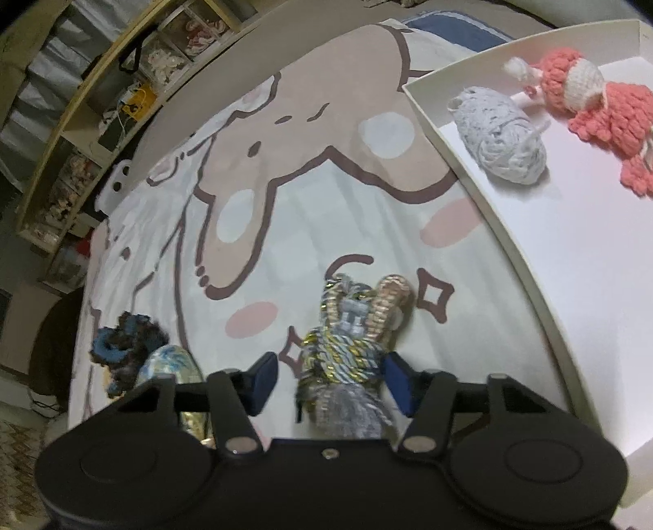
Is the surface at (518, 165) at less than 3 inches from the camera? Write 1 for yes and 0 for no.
0
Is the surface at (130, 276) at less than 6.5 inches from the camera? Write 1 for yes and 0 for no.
0
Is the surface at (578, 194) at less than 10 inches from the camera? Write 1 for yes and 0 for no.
1
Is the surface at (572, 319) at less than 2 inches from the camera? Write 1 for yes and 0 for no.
0
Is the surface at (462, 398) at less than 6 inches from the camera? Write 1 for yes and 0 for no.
1
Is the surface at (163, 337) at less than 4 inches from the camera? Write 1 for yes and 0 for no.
0
